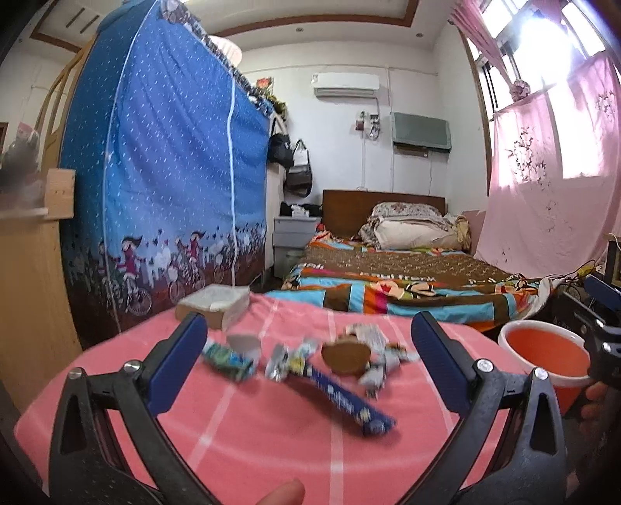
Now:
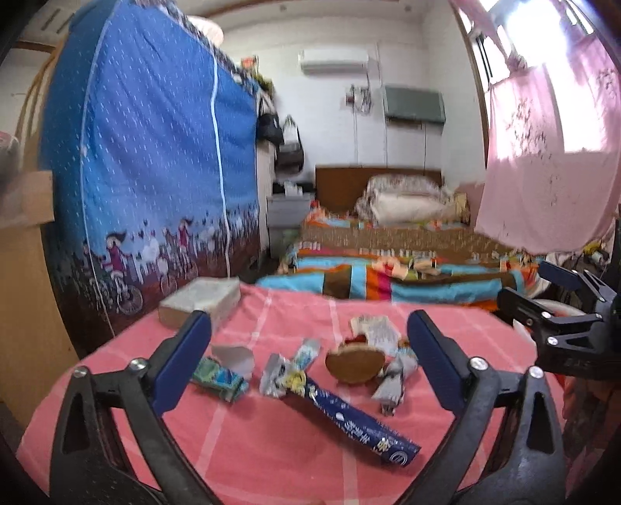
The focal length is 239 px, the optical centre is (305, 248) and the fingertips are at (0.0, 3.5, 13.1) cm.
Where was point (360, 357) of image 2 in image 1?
[350, 349]
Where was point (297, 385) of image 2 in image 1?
[297, 368]
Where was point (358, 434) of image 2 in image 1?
[344, 405]
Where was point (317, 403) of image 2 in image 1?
[312, 379]
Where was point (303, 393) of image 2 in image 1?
[302, 373]
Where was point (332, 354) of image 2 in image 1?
[327, 346]
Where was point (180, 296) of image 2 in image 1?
[195, 297]
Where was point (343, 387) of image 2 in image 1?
[335, 376]
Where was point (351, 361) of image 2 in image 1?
[343, 353]
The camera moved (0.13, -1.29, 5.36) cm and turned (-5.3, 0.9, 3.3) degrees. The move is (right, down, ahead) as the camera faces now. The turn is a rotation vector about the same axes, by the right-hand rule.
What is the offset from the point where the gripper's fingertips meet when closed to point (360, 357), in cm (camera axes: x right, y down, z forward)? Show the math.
Same point in image 1: (350, 349)
Lens distortion: small
Without the rotation = (350, 349) rotated by (5.3, -0.9, -3.3) degrees = (350, 321)
Parallax in y = 321 - 357 = -36 px
Pixels from centre = 321 - 248 = 73 px
Depth = (focal length * move down - pixels from centre * move ahead) / parallax = (239 * (-1.29) - 73 * 5.36) / (-36) = (-308.31 - 391.28) / (-36) = -699.59 / (-36) = 19.4 cm
Right of the camera ≈ 4.9 cm
Down from the camera ≈ 9.8 cm
From the fingertips = (right, down, depth) - fingertips = (4.9, 9.8, 19.4) - (0.0, 3.5, 13.1) = (4.9, 6.3, 6.3) cm
Would the fingertips close on that exact spot? no
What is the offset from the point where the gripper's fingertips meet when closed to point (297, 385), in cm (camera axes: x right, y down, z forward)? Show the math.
Same point in image 1: (297, 368)
Lens distortion: too large to triangulate
Depth ≈ 16.3 cm
Right of the camera ≈ -0.6 cm
Down from the camera ≈ 10.6 cm
From the fingertips = (right, down, depth) - fingertips = (-0.6, 10.6, 16.3) - (0.0, 3.5, 13.1) = (-0.6, 7.1, 3.2) cm
Would the fingertips close on that exact spot? no
